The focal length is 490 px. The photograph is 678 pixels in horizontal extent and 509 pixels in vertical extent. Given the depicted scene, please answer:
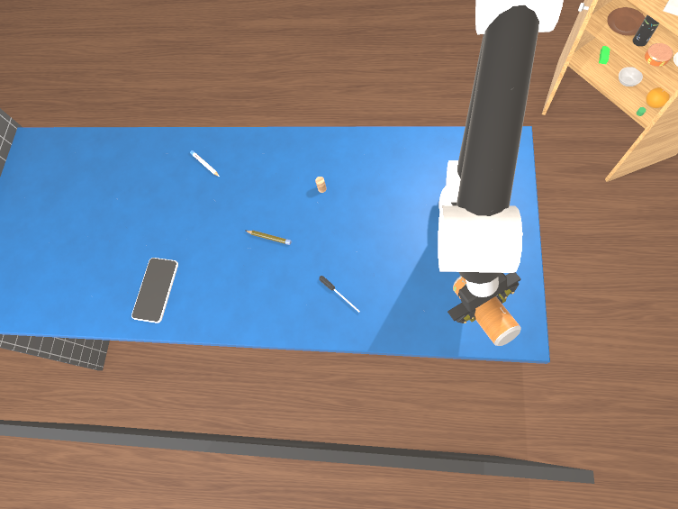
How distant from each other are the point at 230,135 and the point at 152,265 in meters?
0.41

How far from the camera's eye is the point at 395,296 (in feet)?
3.70

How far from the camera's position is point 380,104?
7.104ft

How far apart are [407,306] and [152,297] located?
60.7 cm

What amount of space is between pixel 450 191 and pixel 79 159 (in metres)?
1.01

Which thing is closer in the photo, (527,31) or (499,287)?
(527,31)

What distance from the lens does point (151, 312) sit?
1.17 meters

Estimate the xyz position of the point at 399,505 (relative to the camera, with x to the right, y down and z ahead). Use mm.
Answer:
(197, 819, 1605)

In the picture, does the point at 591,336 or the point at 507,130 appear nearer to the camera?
the point at 507,130

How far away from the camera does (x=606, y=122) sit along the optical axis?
2.02 meters

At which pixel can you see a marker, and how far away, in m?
(269, 237), 1.203 m

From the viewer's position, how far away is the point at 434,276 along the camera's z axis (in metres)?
1.14

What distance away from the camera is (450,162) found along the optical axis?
3.462 feet

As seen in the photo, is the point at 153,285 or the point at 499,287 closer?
the point at 499,287

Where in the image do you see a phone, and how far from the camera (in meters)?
(155,290), 1.189 meters

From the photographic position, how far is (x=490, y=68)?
64.7 cm

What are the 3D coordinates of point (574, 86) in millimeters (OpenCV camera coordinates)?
(1002, -718, 2093)

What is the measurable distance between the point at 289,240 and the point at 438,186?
0.39 m

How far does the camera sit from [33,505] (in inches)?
67.96
